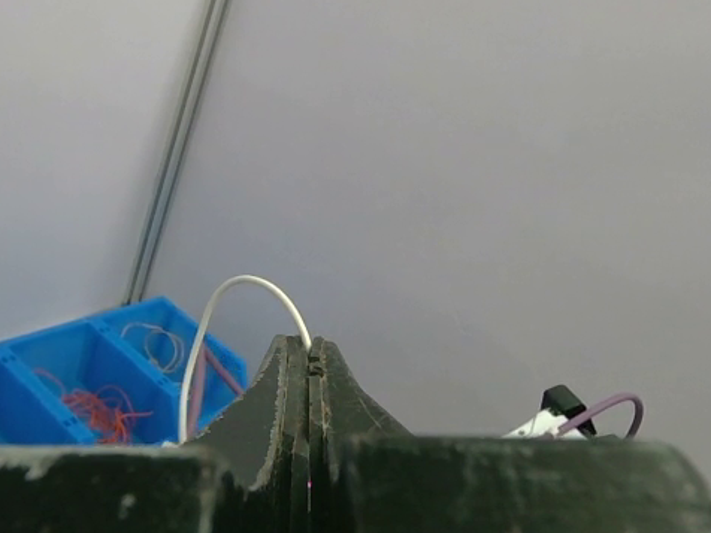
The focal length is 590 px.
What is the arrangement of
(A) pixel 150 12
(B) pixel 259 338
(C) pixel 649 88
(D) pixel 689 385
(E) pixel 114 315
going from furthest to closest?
(B) pixel 259 338, (E) pixel 114 315, (A) pixel 150 12, (D) pixel 689 385, (C) pixel 649 88

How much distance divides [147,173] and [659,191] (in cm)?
79.3

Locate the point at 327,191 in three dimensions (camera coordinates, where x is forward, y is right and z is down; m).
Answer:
(0.933, -0.045, -0.118)

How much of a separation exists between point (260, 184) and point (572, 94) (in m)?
0.496

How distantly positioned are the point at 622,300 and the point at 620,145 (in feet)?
0.651

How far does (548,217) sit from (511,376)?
23.8cm

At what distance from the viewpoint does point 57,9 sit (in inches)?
28.11

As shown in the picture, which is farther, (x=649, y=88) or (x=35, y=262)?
(x=35, y=262)

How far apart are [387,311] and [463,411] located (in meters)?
0.193

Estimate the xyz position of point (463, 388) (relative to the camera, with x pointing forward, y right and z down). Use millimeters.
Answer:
(902, 164, 187)

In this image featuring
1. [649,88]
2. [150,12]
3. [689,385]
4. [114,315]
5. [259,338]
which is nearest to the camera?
[649,88]

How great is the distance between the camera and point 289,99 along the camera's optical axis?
92.7cm

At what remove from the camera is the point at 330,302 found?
97.3 centimetres

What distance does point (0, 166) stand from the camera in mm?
753

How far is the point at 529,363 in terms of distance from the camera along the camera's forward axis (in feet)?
2.788

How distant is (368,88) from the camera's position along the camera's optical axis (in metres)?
0.867

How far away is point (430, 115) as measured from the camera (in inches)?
32.92

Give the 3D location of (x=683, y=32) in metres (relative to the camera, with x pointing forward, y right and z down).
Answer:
(0.692, 0.373, -0.267)

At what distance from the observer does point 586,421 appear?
0.538 metres

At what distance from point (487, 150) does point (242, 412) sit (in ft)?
2.517

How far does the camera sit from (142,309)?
0.951 m

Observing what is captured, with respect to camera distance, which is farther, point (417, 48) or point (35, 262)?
point (35, 262)

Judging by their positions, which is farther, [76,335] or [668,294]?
[76,335]
